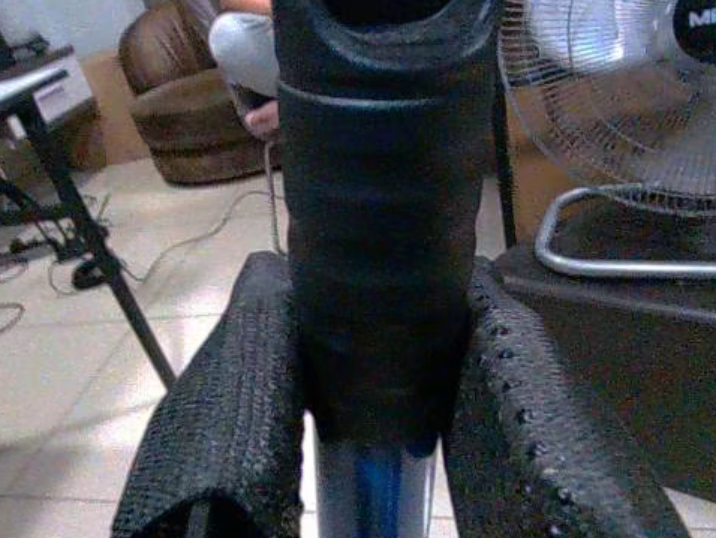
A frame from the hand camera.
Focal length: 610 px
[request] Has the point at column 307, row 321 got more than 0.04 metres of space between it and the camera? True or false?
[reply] true
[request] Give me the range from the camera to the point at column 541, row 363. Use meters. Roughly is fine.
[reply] 0.07
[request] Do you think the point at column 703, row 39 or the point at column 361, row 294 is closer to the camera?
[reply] point at column 361, row 294
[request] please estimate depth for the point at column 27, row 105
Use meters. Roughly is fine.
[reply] 0.89
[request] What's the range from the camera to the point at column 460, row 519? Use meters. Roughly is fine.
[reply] 0.08
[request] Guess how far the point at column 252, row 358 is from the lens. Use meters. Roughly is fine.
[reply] 0.07
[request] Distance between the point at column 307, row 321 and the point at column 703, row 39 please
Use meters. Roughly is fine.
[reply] 0.70
